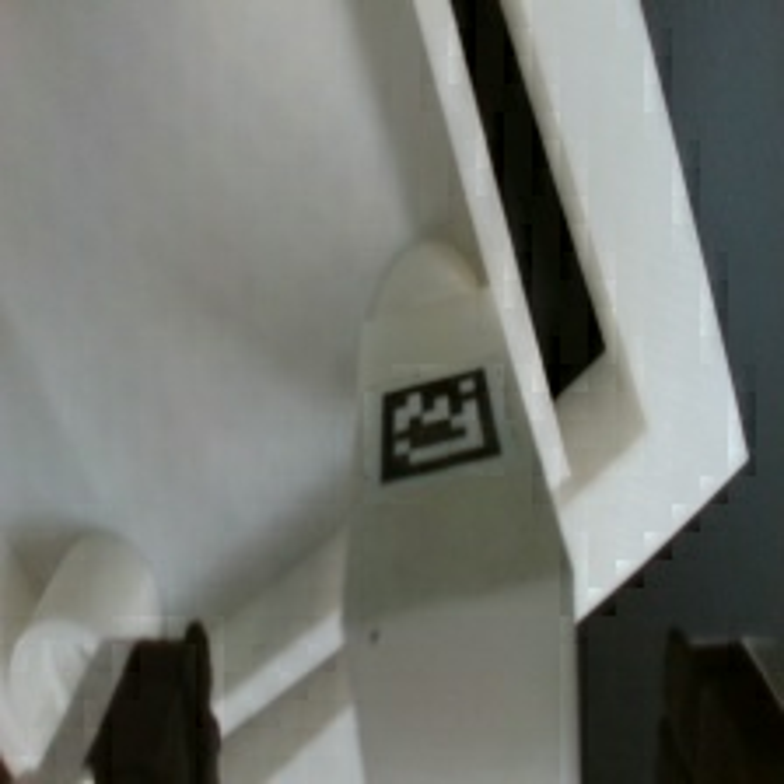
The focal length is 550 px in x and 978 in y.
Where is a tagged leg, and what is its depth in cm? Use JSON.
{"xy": [453, 526], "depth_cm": 8.2}
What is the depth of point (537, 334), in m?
0.159
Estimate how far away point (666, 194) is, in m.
0.122
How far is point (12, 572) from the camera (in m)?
0.171
